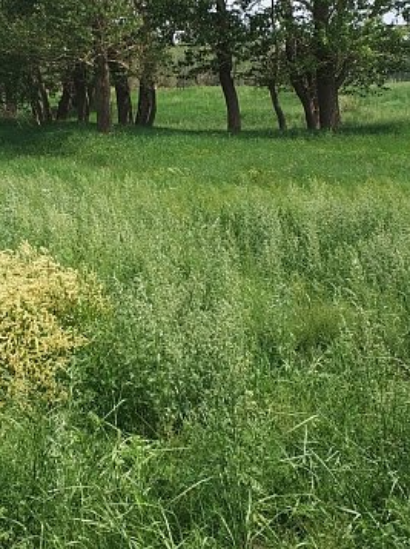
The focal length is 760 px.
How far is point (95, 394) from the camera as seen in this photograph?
5.08 meters

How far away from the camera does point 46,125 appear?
30104 mm

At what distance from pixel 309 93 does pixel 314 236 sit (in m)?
21.5

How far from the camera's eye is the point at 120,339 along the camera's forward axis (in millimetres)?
5473

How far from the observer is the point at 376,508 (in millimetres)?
4041

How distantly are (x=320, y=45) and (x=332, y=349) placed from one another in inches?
852

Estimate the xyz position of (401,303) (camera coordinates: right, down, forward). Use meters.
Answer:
(1.68, 0.24, 6.75)

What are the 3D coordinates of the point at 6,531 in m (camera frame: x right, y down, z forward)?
(-0.95, 1.22, 3.74)

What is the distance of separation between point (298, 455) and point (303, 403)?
0.71 meters

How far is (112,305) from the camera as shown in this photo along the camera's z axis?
6.18m

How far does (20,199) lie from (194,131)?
18.4 meters

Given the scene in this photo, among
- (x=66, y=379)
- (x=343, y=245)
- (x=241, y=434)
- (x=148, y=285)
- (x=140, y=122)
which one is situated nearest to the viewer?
(x=241, y=434)

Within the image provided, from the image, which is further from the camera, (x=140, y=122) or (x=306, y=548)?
(x=140, y=122)

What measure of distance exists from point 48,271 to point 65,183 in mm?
7411

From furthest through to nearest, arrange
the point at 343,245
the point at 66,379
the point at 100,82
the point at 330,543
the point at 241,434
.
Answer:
the point at 100,82
the point at 343,245
the point at 66,379
the point at 241,434
the point at 330,543

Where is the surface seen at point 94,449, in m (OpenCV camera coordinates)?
(-0.64, 1.00, 4.47)

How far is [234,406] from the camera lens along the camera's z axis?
4.68 m

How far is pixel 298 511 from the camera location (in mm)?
3871

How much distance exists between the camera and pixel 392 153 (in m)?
20.2

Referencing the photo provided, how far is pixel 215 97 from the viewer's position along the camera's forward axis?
4529 centimetres

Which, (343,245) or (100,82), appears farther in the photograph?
(100,82)

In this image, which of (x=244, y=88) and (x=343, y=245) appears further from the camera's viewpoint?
(x=244, y=88)

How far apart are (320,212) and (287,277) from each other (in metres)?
2.27
